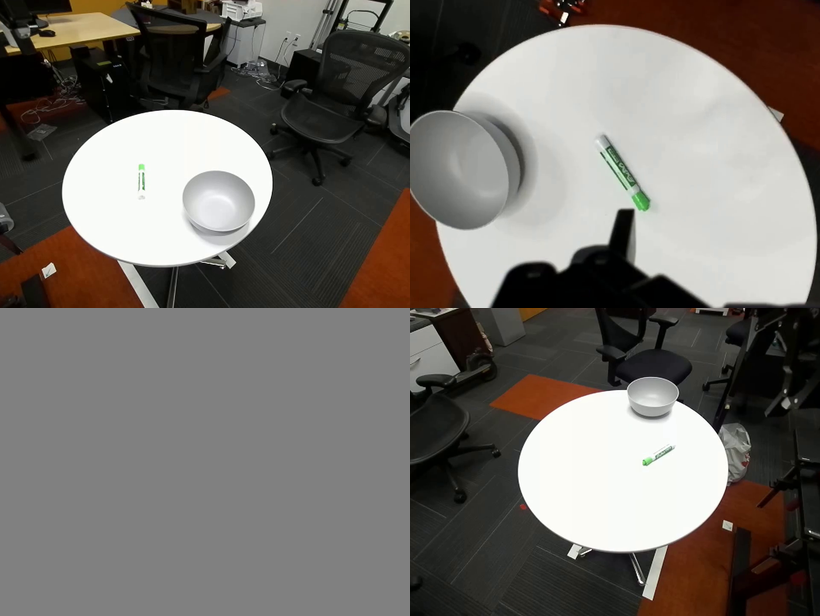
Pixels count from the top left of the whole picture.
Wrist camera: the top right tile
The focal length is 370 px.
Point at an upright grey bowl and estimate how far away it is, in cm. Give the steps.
Pixel: (457, 170)
Edges: (446, 225), (472, 116)
Span in the image = sqrt((472 - 446)**2 + (225 - 116)**2) = 112 px
Actual span ~ 17.0 cm
Distance from the camera = focal length * actual span / span in the image = 370 * 17.0 / 112 = 56.2 cm
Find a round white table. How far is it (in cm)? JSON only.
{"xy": [702, 125], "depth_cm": 48.1}
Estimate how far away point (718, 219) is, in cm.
51.6
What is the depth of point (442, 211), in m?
0.568
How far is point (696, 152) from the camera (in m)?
0.495
